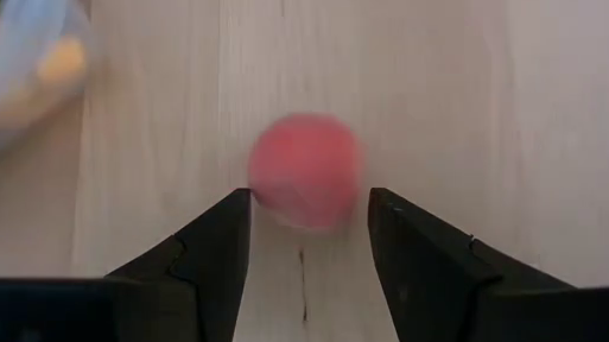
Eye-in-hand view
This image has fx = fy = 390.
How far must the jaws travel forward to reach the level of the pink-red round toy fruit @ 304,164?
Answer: 0.6 centimeters
